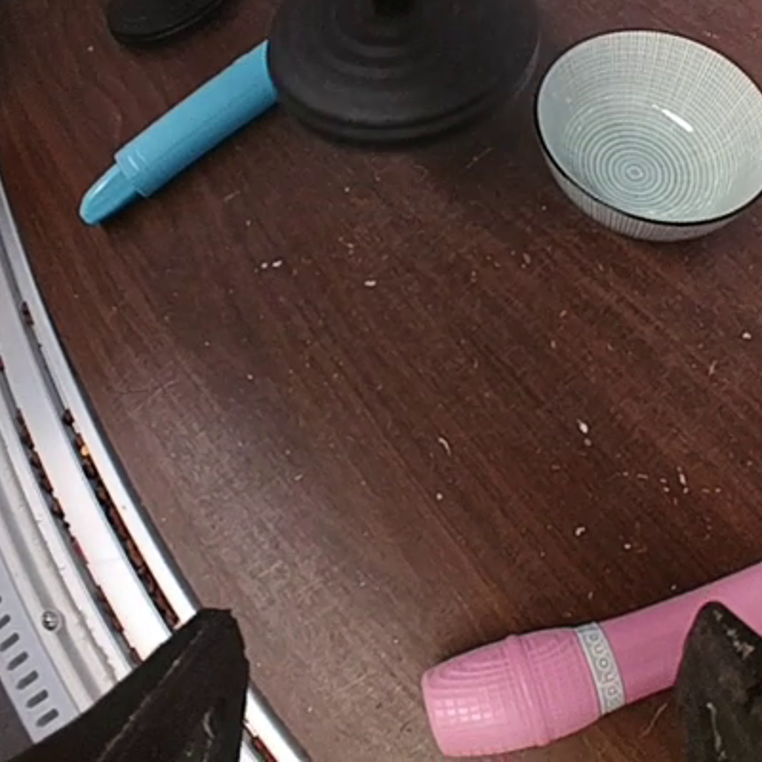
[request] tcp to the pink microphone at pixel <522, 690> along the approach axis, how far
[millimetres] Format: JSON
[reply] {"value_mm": 63}
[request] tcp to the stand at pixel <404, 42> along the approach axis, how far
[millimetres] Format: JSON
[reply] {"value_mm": 200}
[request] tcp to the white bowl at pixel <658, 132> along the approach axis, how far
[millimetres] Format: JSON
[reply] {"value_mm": 260}
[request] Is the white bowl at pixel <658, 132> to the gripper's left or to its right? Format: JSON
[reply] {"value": "right"}
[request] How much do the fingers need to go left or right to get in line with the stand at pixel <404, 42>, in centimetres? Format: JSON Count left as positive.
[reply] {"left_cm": 2.0}
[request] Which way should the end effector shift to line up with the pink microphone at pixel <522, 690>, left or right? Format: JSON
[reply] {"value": "right"}
